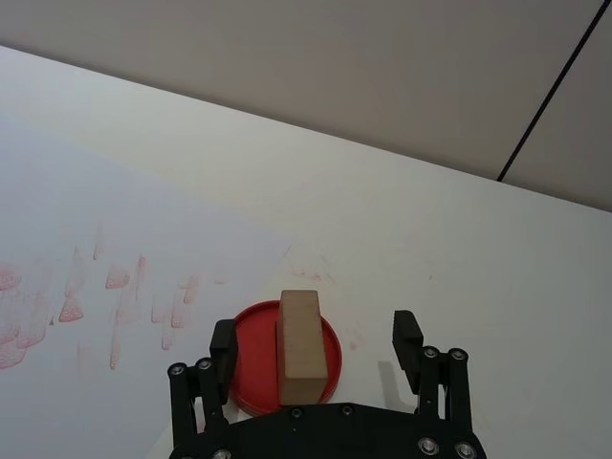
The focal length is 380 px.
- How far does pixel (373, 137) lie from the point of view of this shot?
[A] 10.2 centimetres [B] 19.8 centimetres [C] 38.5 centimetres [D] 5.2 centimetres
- C
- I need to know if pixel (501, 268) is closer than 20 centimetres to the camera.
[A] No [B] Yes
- A
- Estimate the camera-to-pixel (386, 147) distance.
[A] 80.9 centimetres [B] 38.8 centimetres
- B
